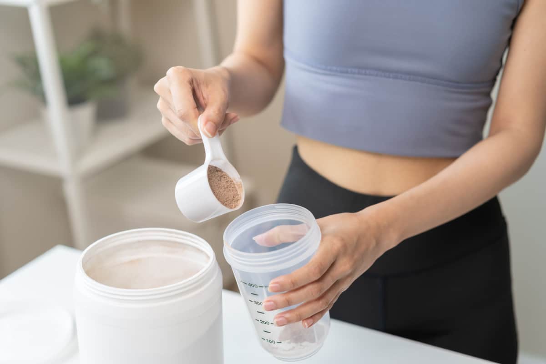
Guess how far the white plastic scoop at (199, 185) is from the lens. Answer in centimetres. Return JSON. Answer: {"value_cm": 95.4}
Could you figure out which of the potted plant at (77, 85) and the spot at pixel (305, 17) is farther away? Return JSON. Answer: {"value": "potted plant at (77, 85)"}
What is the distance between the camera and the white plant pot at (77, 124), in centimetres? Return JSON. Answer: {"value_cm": 172.9}
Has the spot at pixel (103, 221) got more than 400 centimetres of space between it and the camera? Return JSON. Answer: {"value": false}
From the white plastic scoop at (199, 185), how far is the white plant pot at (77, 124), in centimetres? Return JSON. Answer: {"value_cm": 83.4}
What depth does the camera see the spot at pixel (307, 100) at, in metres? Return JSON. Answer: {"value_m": 1.219}
